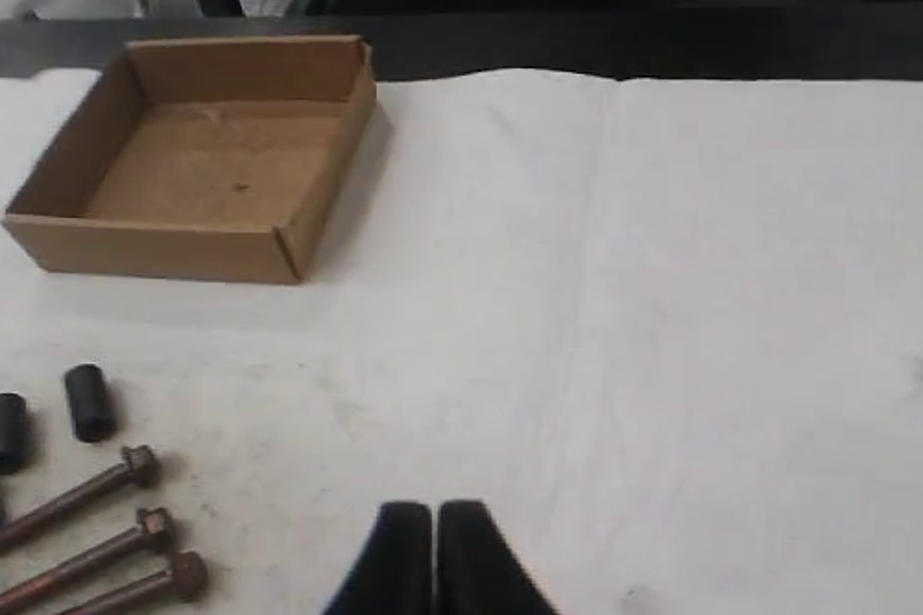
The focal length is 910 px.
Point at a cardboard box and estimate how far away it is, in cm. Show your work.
Position in the image: (200, 161)
Edges: (39, 159), (349, 159)
Size in the image = 349 - 39 = 310 px
Actual size: about 16.8 cm
Distance = focal length * actual size / size in the image = 910 * 16.8 / 310 = 49.3 cm
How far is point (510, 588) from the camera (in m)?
0.093
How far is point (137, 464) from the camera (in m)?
0.379
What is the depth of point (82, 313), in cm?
46.4
